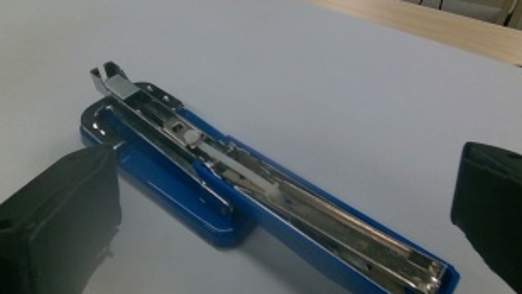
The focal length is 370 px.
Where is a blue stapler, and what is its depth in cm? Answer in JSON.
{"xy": [225, 188], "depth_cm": 16.5}
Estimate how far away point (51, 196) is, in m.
0.067
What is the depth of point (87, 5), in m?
0.379
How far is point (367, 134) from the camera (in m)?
0.223
